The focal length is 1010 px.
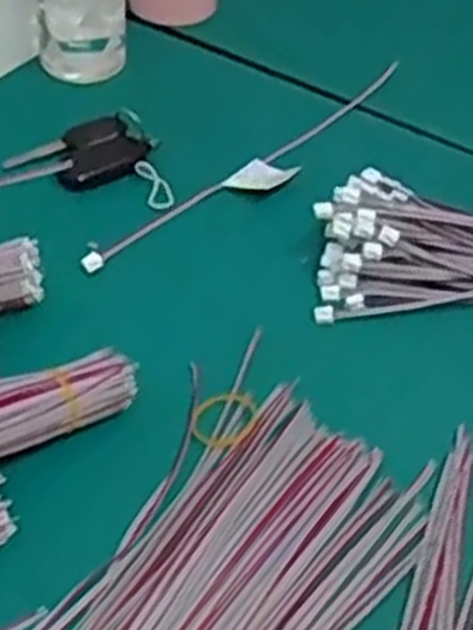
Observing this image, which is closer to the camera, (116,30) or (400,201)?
(400,201)

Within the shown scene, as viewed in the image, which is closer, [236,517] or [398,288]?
[236,517]

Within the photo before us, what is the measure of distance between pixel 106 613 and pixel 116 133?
0.328 meters

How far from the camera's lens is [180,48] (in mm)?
702

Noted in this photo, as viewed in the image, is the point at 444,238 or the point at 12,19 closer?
the point at 444,238

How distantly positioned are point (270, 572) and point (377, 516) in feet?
0.191

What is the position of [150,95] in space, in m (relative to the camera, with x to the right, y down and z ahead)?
(-0.061, -0.155, 0.707)

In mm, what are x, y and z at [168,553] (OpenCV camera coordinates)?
(-29, 100, 428)

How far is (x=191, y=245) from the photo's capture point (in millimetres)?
583

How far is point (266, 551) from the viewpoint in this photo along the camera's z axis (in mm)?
434

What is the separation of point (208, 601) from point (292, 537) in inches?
1.94

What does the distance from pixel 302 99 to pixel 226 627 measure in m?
0.400

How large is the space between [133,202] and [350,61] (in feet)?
2.333

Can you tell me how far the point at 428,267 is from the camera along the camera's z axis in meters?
0.538

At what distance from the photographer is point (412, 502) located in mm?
457

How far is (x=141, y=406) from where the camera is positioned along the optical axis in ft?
1.836

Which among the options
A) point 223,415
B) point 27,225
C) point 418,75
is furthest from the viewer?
point 418,75

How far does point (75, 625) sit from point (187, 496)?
7.6cm

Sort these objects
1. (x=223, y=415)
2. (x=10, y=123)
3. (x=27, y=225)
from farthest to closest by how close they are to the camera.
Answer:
(x=10, y=123) → (x=27, y=225) → (x=223, y=415)

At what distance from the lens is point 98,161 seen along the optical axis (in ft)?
2.014

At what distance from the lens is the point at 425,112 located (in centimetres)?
128.7

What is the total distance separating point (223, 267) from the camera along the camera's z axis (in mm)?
570

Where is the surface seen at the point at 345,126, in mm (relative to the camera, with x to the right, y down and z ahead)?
(71, -123, 656)
